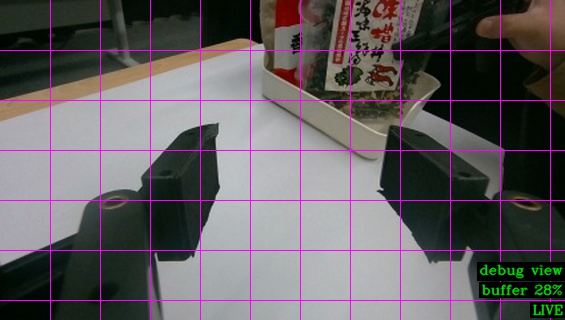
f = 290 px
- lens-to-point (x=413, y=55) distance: 14.3 in
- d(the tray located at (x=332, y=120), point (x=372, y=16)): 5.2 in
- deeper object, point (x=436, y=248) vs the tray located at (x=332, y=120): the tray located at (x=332, y=120)
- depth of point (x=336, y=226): 11.8 in
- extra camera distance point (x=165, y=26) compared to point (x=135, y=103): 75.4 in
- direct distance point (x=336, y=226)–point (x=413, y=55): 9.4 in
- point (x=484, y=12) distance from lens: 12.5 in
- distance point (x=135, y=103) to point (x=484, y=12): 17.2 in
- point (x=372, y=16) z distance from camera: 13.5 in
